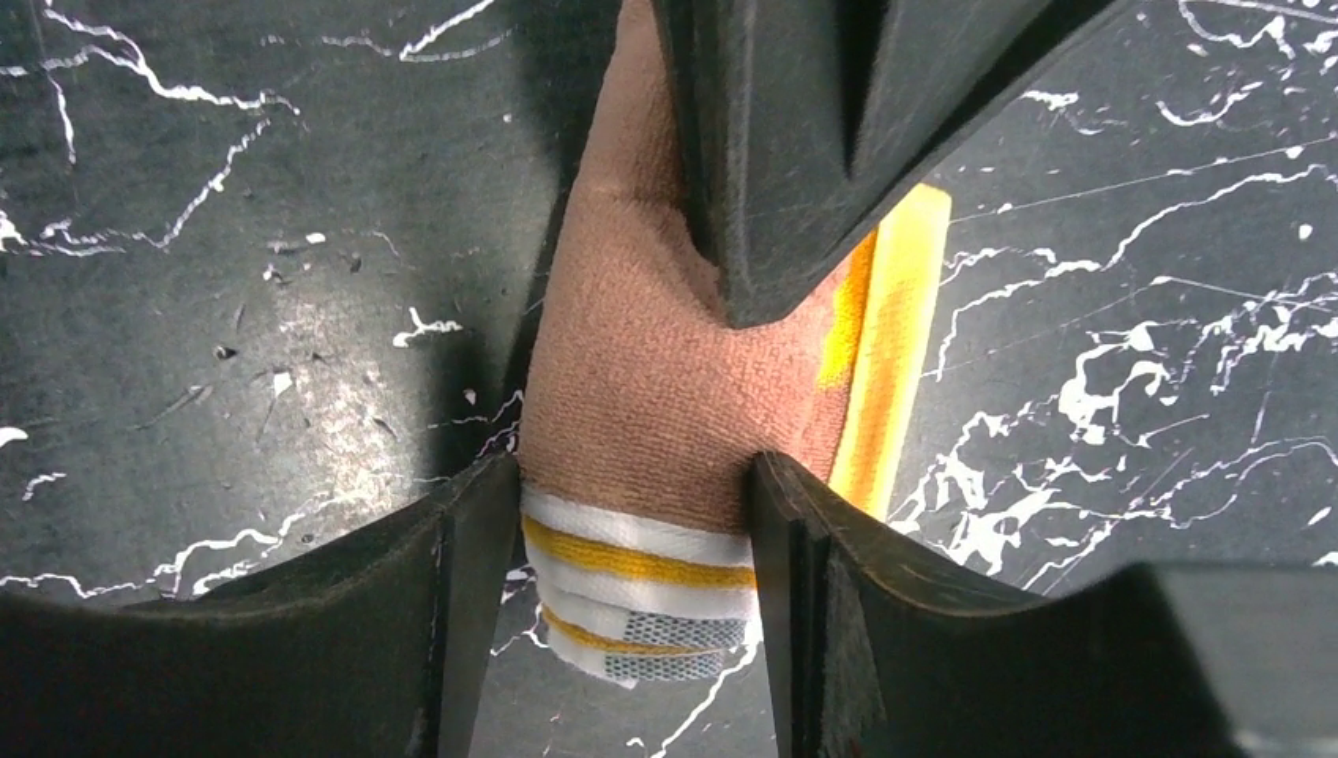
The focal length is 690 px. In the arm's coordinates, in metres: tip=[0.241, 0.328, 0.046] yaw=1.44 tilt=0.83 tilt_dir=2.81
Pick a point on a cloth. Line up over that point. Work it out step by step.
Cloth: at (666, 394)
Where the gripper would land: (631, 464)
Gap right in the image ≈ 0.005 m
Gap up in the image ≈ 0.016 m
Image right, in the arm's axes = (cos(yaw), sin(yaw)) = (cos(1.44), sin(1.44)) = (0.130, 0.991)
Image up, in the arm's axes = (-sin(yaw), cos(yaw)) = (-0.991, 0.130)
Move = gap right · image right + gap up · image up = 0.005 · (0.130, 0.991) + 0.016 · (-0.991, 0.130) = (-0.015, 0.007) m
Goal = tip + move = (0.241, 0.328) + (-0.015, 0.007) = (0.226, 0.335) m
Distance to move = √((-0.015)² + 0.007²) = 0.017 m
Already lined up (within 0.02 m)? 0.017 < 0.02, so yes
